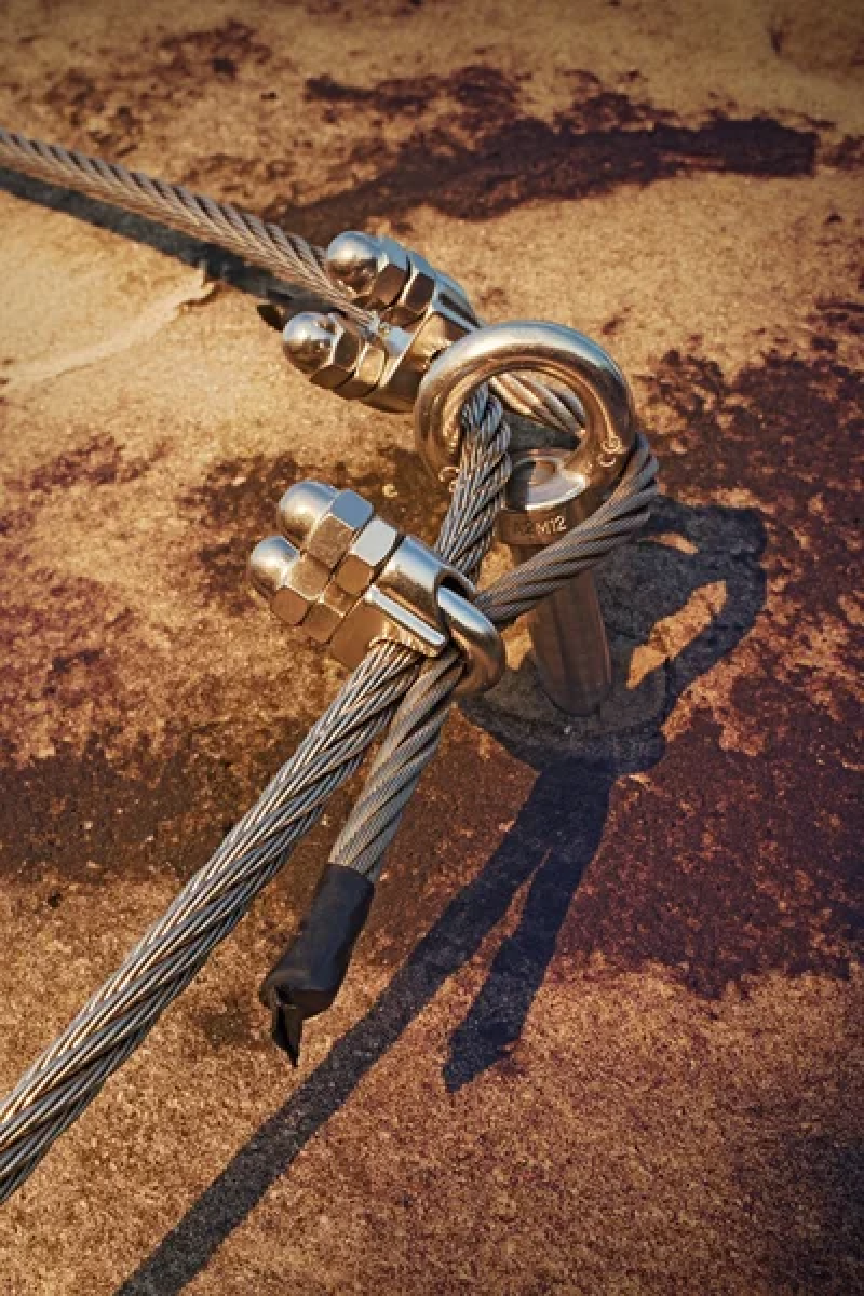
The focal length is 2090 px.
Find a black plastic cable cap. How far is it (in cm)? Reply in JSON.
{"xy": [316, 955], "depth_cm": 38.4}
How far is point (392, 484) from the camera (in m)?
0.537
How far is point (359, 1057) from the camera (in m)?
0.434
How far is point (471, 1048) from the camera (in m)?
0.434
